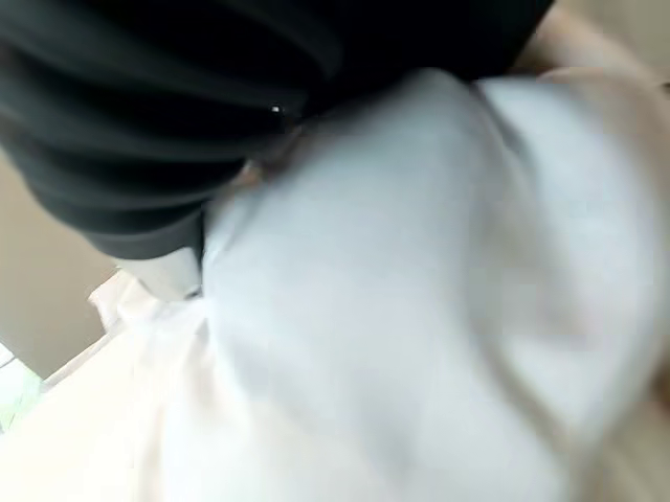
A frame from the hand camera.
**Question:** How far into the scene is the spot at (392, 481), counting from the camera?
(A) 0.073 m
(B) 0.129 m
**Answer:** A

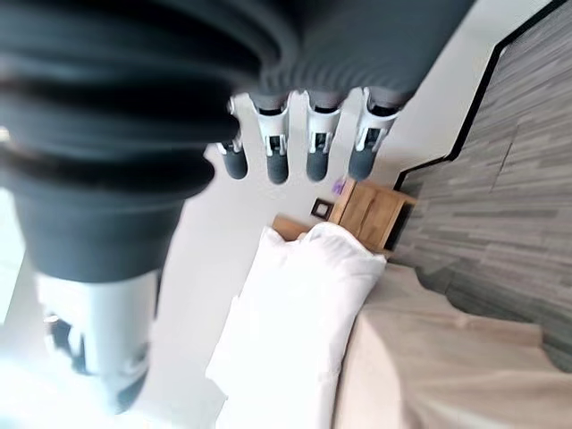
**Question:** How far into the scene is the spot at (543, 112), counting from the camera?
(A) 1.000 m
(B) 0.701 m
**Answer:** A

